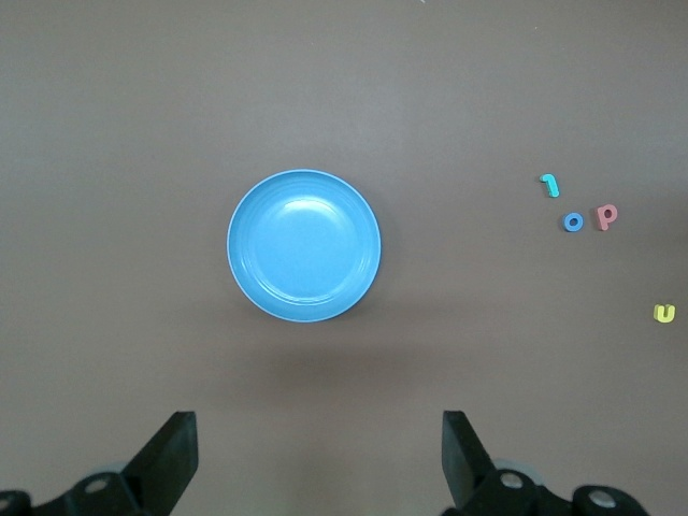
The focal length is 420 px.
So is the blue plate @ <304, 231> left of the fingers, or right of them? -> left
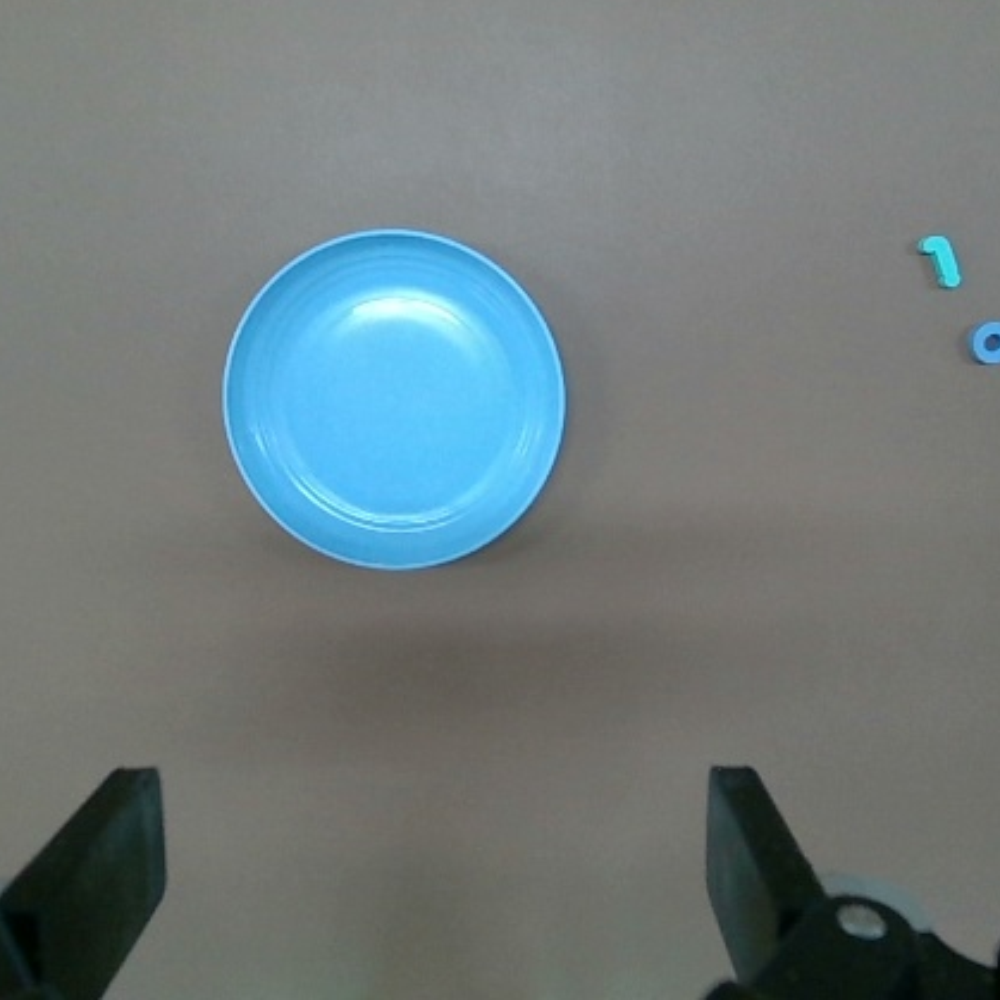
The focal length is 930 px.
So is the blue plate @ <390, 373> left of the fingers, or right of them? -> left
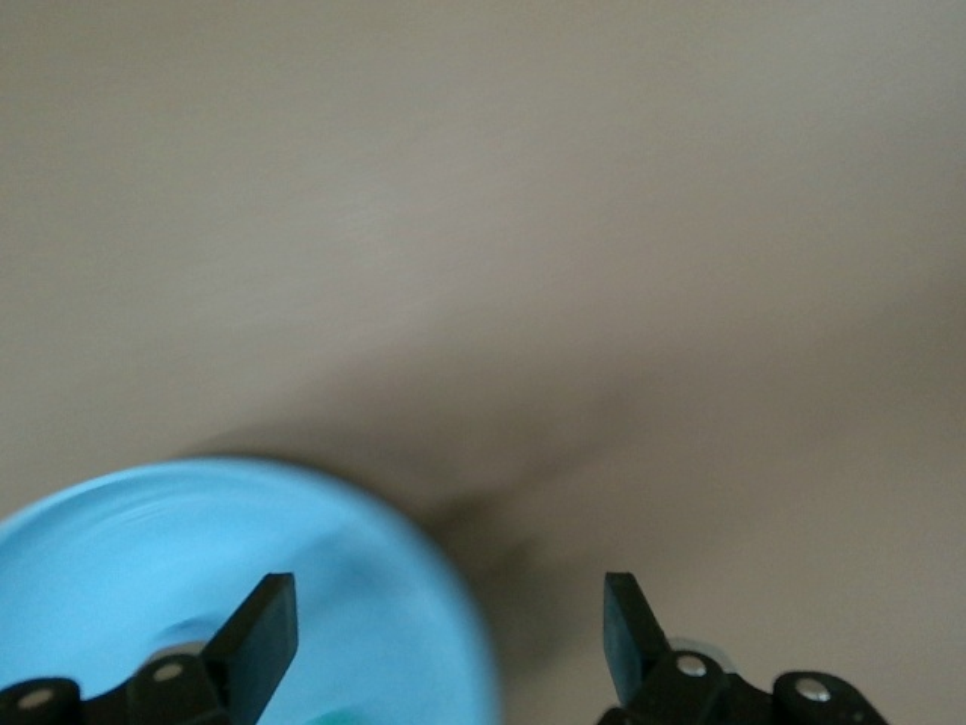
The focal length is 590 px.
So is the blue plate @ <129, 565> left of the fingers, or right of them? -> left
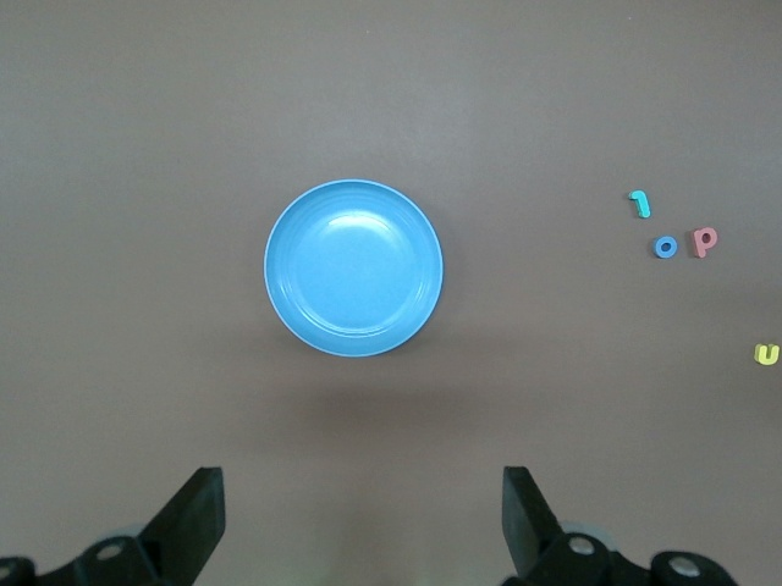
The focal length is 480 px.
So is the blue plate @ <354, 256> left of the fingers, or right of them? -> left
